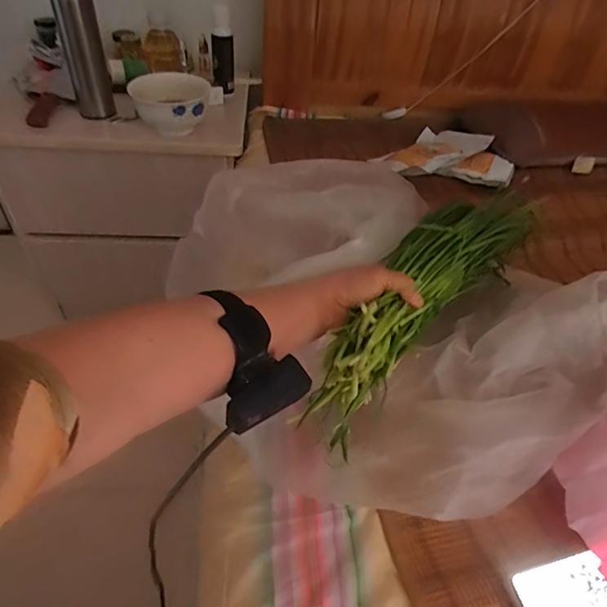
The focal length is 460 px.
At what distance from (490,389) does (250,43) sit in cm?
72.1

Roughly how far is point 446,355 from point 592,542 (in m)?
0.21

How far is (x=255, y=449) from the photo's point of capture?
0.48 meters

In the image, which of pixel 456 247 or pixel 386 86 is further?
pixel 386 86

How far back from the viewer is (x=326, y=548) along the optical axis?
16.55 inches

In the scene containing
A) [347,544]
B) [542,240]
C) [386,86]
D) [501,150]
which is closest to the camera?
[347,544]

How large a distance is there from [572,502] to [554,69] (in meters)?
0.90

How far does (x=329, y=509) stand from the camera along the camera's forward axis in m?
0.44

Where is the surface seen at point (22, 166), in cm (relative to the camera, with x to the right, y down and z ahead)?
(-46.4, -22.5, 75.7)

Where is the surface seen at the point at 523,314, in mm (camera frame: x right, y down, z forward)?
(232, 12, 484)

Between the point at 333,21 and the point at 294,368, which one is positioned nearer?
the point at 294,368

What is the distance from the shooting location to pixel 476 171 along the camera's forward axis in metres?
0.84

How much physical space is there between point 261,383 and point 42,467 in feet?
0.54

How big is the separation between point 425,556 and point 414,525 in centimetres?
2.9

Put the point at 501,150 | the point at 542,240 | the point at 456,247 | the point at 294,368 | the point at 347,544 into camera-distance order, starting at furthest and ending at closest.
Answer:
the point at 501,150
the point at 542,240
the point at 456,247
the point at 347,544
the point at 294,368

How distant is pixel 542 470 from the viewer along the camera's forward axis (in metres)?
0.43

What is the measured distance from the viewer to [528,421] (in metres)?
0.43

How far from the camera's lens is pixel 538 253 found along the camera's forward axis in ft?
2.37

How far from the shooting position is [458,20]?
0.89 meters

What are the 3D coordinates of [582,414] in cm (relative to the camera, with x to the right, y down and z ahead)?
(27.2, 10.7, 44.6)

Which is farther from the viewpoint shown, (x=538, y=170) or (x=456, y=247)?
(x=538, y=170)

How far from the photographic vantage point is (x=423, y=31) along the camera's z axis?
89.1cm

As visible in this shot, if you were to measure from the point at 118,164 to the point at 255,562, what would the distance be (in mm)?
630
